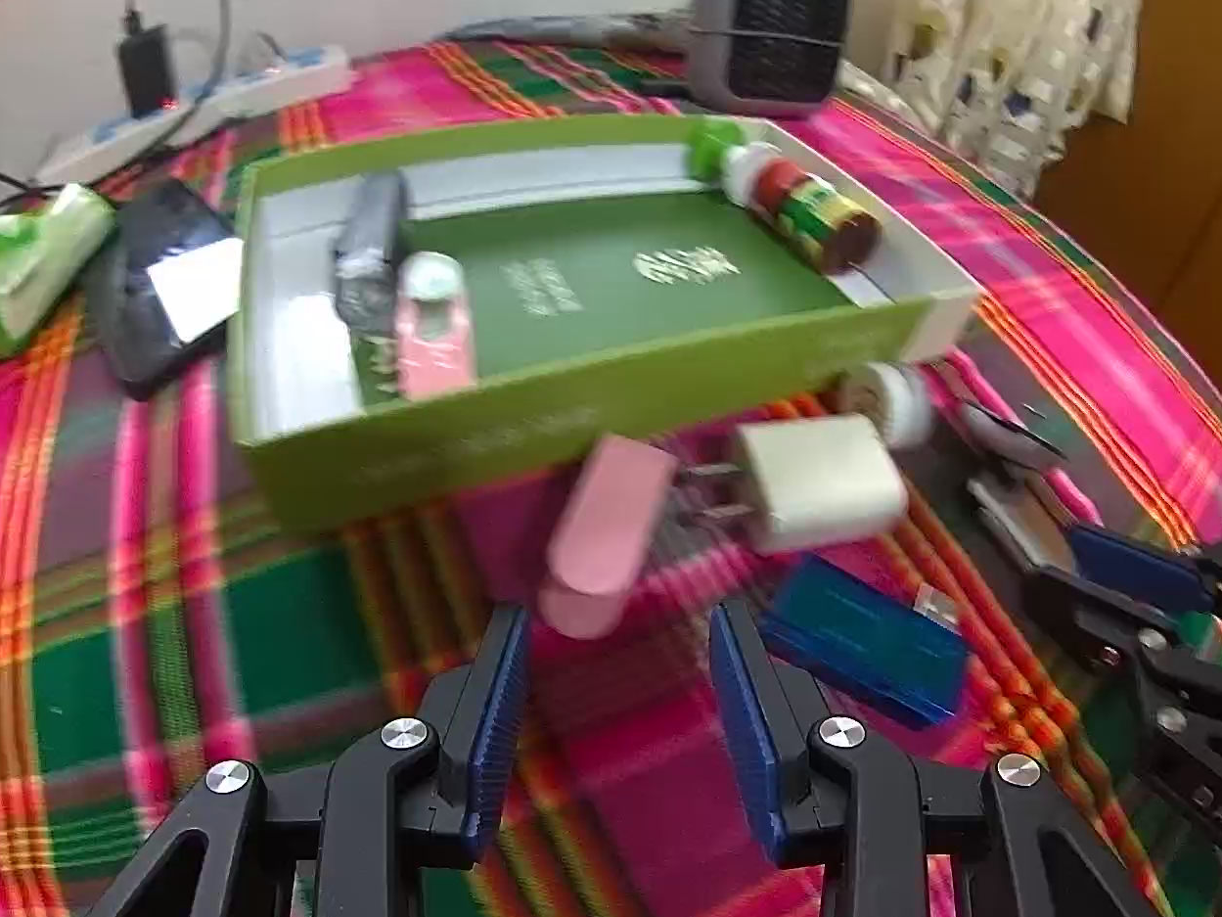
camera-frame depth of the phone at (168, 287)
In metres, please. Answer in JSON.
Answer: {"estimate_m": 0.182}
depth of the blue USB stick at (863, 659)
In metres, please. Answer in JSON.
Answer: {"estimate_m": 0.122}
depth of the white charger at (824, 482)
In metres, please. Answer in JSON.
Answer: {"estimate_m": 0.143}
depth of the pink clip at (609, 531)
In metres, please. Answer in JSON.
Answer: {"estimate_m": 0.127}
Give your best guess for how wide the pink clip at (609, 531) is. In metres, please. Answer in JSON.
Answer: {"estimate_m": 0.021}
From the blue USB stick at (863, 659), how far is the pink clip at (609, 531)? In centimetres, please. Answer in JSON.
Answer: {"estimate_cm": 6.4}
